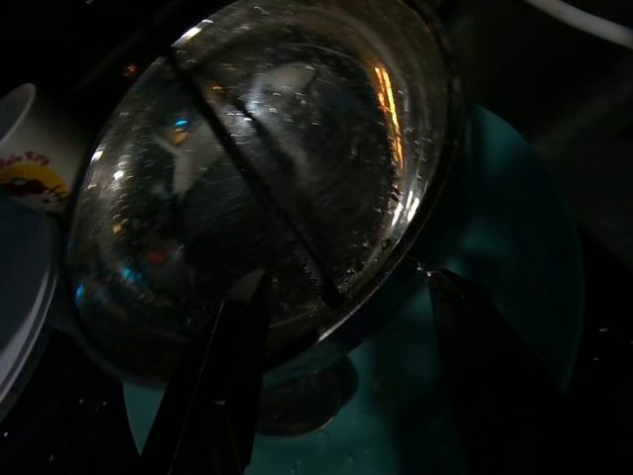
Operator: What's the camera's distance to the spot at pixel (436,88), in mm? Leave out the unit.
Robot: 126
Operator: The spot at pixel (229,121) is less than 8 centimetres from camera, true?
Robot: No
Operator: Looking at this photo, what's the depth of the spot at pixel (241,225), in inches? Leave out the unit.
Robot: 6.9
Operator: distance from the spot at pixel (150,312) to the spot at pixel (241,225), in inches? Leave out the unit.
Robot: 2.0
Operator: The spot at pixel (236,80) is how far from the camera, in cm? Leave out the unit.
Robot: 19.5
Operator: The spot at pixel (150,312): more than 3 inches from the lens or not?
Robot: Yes
